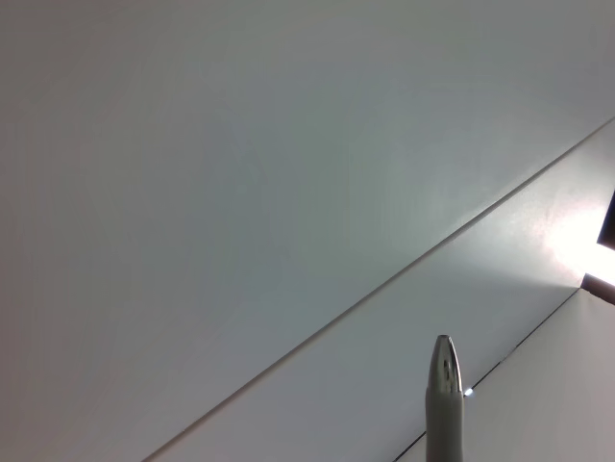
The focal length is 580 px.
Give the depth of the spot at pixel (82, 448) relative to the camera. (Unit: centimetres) 41.4 cm
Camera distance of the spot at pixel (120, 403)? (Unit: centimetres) 41.9 cm
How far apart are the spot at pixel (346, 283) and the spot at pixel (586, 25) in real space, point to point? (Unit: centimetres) 36.6 cm
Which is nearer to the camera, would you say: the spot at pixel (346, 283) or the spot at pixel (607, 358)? The spot at pixel (346, 283)
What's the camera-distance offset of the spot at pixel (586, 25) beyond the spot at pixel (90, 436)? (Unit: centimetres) 18.9 cm
